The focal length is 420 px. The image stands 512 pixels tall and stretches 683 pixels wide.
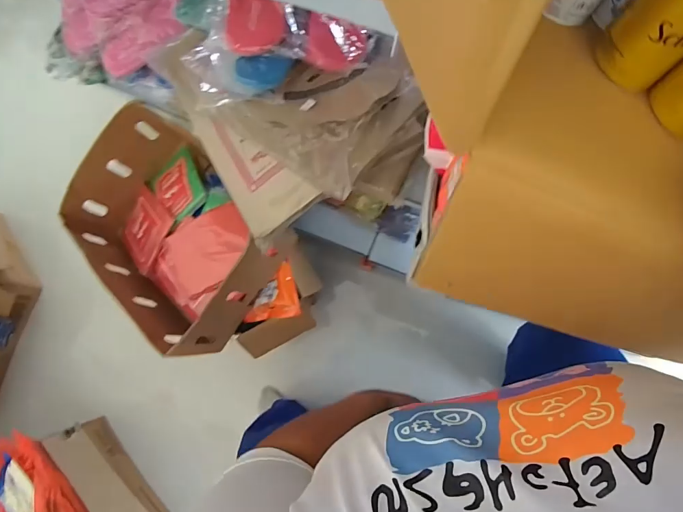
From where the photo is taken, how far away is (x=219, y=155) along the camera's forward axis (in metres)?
0.59

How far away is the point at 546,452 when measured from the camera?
198mm

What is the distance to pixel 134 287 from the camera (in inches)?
30.58

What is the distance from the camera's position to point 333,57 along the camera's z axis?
481 millimetres

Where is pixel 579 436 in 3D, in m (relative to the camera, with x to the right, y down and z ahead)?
(0.129, 0.107, 0.197)

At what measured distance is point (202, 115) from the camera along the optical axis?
0.58m

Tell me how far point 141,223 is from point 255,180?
41.6 centimetres

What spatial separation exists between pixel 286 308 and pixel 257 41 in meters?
0.52

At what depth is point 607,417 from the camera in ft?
0.65

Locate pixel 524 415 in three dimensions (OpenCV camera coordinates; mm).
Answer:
(108, 102, 232)

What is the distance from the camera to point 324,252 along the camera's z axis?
1.01 metres

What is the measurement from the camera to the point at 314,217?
947 mm

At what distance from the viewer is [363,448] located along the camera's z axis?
25.3cm

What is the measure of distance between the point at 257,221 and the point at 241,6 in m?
0.29

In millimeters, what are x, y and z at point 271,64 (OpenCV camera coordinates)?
(-98, -230, 480)

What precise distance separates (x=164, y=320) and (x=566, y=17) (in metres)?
0.77
